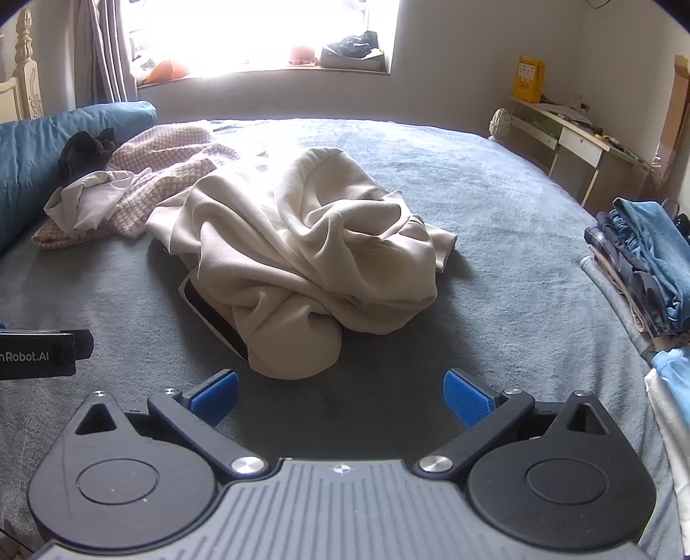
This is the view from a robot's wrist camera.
[request] Work out how far the bed at (x=495, y=206) is from the camera's viewpoint. Answer in a sentence. Answer "NOT_FOUND" if you can't see it.
[reply] The distance between the lens and the bed at (x=495, y=206) is 57cm.
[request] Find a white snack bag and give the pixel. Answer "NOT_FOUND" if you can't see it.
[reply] NOT_FOUND
[request] In this picture, how far from the camera is the yellow box? Tell me briefly. Answer "NOT_FOUND" if you can't see it.
[reply] From the lens, the yellow box is about 116cm away.
[request] Point to a desk. Answer "NOT_FOUND" if you can't see it.
[reply] (x=573, y=138)
[request] What's the distance to the cream garment at (x=301, y=254) from the camera position? Answer in a sentence. Answer "NOT_FOUND" if you can't see it.
[reply] The camera is separated from the cream garment at (x=301, y=254) by 29cm.
[request] Which of the point at (x=500, y=148) and the point at (x=493, y=108) is the camera farther from? Answer in a sentence.
[reply] Measured from the camera, the farther of the point at (x=500, y=148) and the point at (x=493, y=108) is the point at (x=493, y=108).
